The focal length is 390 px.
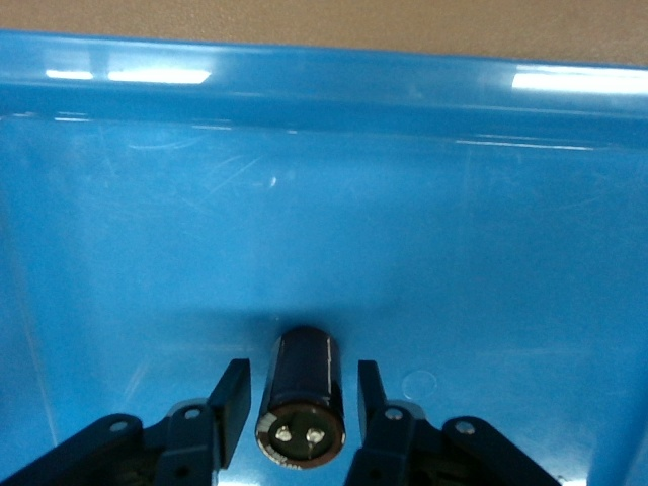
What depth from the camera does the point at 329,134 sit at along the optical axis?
0.466 feet

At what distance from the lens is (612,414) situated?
0.616 ft

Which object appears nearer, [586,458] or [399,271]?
[399,271]

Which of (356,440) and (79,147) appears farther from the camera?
(356,440)

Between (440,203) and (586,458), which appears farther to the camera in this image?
(586,458)

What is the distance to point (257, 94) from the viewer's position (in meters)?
0.11

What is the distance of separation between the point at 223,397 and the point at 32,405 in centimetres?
11.2

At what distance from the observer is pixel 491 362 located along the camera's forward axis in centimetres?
17.7

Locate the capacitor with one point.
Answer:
[303,395]

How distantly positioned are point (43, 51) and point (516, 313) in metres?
0.19

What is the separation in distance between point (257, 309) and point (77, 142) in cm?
9.2

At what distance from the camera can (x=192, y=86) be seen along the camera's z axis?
0.364 ft

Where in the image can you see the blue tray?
(485,254)

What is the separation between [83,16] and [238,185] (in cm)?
7.4

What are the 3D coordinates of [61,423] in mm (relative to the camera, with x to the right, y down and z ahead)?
(-126, 84, 185)

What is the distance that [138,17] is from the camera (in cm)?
13.0

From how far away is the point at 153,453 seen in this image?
10.5 centimetres

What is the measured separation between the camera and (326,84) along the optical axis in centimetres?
10.9

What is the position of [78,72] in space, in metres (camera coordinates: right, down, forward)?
(-0.069, -0.049, 0.108)
